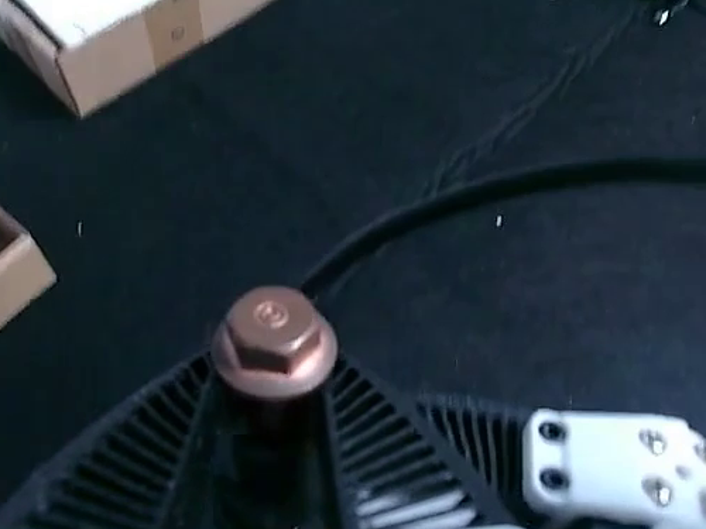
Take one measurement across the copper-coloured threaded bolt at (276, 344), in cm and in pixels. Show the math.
True size ≈ 2.0 cm
Edge pixels: (233, 387), (314, 307)
Size in pixels = √((314 - 233)² + (387 - 307)²) = 114 px
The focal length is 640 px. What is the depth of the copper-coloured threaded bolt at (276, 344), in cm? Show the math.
Depth = focal length × true size / size in pixels = 640 × 2.0 / 114 = 11.2 cm
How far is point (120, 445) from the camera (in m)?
0.10
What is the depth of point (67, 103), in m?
0.37
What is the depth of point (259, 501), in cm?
13.5
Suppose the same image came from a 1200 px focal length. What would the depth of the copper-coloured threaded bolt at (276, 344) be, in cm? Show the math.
Depth = focal length × true size / size in pixels = 1200 × 2.0 / 114 = 21.1 cm
